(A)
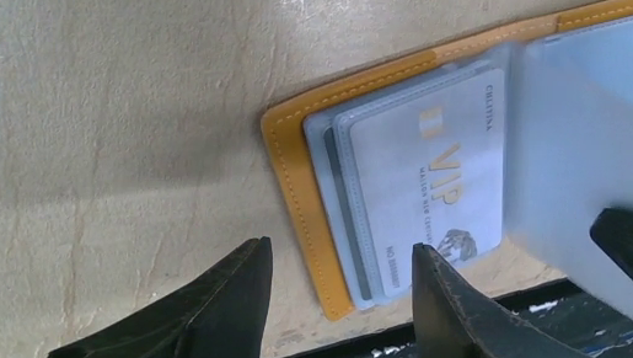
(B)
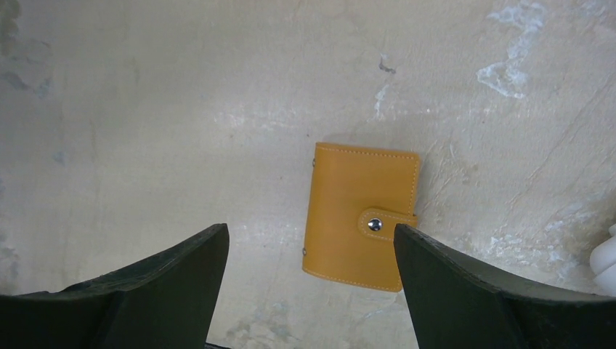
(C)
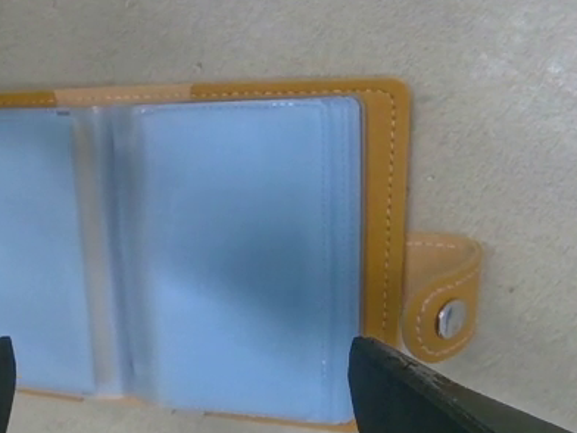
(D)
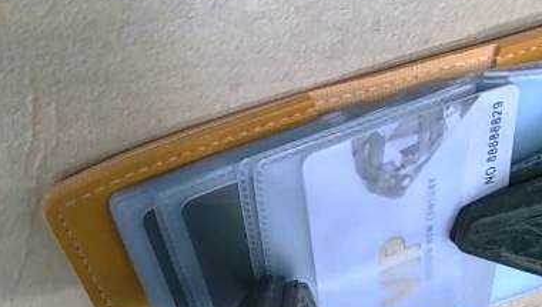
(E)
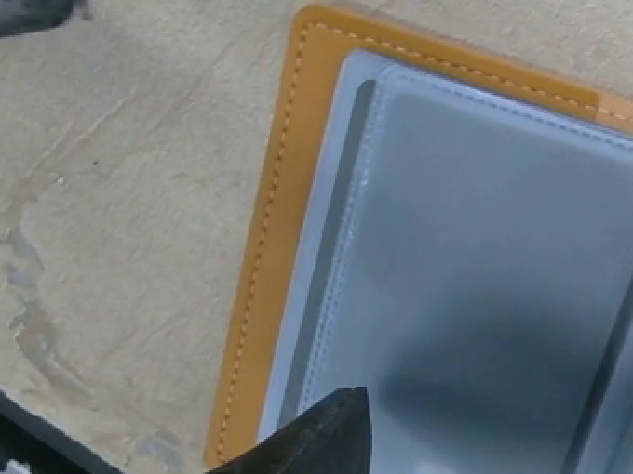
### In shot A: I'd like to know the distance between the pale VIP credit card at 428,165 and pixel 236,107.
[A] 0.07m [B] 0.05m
A

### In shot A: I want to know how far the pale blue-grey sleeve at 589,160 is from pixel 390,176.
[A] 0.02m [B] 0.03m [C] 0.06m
C

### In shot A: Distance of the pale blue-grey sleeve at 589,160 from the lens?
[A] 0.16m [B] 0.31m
A

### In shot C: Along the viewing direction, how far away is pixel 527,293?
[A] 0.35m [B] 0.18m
B

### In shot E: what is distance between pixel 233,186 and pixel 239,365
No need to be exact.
0.04m.

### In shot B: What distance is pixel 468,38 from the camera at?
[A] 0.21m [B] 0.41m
A

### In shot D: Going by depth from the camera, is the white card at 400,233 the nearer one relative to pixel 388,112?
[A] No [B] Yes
A

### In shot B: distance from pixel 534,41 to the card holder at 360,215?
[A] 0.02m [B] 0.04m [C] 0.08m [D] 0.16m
D

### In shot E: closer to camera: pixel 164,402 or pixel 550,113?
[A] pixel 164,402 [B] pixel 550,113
B

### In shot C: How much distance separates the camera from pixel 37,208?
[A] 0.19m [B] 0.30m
A

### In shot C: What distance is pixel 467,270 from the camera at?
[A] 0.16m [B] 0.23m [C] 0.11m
A

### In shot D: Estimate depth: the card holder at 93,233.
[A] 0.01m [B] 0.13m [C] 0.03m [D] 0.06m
B

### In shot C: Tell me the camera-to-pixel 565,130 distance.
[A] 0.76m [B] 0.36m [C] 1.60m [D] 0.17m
D

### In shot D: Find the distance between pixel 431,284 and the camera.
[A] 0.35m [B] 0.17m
B

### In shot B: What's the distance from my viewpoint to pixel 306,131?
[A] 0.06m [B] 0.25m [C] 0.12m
B

